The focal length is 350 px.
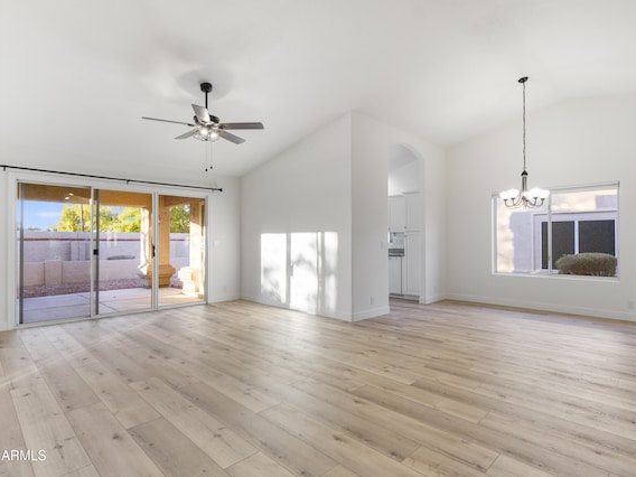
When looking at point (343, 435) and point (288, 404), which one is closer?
point (343, 435)

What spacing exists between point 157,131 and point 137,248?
7.09 ft

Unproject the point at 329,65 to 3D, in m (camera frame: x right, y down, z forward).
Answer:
(0.14, -2.06, 4.21)

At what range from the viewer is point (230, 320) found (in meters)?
5.53

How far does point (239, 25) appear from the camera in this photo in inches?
134

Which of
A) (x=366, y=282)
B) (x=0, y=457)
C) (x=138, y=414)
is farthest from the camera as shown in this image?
(x=366, y=282)

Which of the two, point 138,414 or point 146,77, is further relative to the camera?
point 146,77

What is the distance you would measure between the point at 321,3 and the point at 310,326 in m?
3.91

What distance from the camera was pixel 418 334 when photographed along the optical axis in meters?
4.67

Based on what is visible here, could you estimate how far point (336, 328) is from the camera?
4965mm

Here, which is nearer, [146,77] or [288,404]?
[288,404]

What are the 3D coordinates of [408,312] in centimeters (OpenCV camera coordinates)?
(155, 128, 604)

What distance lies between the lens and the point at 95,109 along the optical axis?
4449 millimetres

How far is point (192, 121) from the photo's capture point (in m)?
5.01

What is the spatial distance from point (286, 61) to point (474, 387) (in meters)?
3.83

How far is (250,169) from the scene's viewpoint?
7.18 metres

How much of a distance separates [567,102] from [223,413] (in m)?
6.97

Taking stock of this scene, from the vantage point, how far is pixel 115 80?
13.0 ft

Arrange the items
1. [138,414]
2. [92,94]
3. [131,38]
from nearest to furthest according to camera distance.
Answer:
1. [138,414]
2. [131,38]
3. [92,94]

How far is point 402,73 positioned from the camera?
4561mm

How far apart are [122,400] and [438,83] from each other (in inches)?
202

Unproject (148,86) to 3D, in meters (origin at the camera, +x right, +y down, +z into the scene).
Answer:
(-1.97, -1.77, 4.16)

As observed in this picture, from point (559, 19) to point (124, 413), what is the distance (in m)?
5.49
